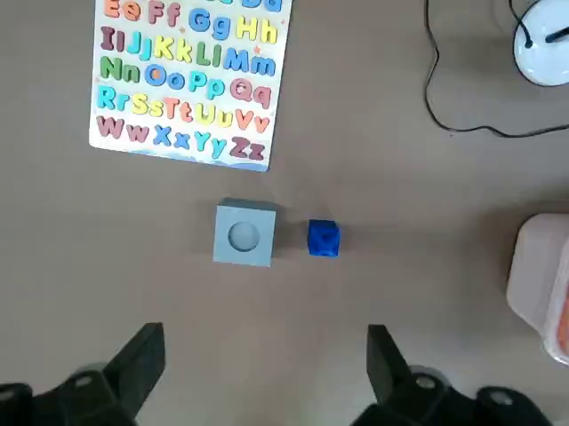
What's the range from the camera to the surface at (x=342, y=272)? 24.9 inches from the camera.
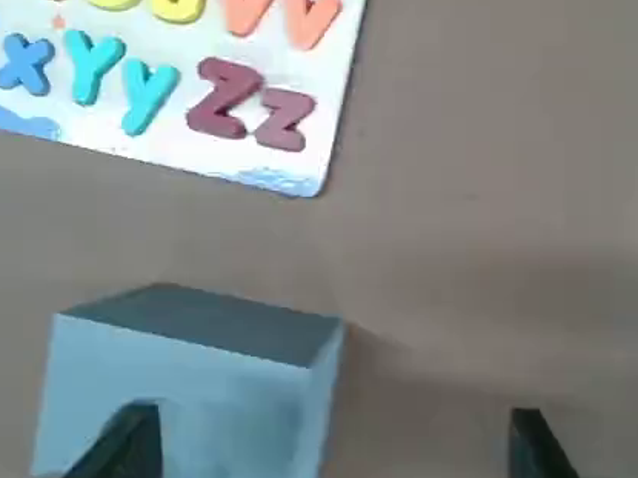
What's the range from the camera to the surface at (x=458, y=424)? 10.5 inches from the camera.
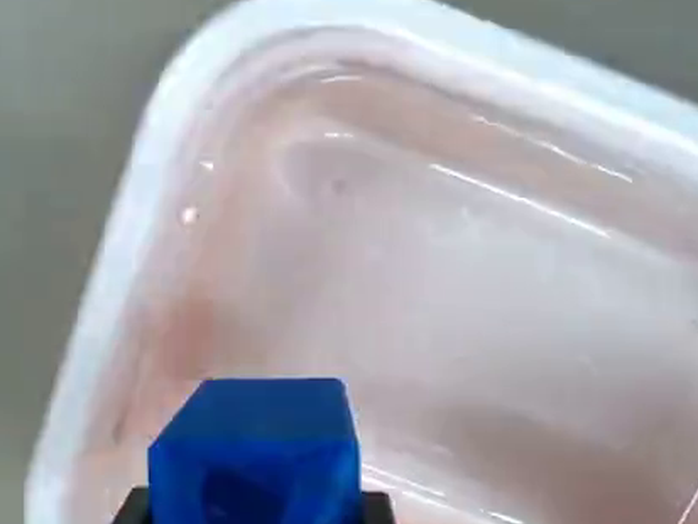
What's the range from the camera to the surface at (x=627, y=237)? 13.1 inches from the camera.
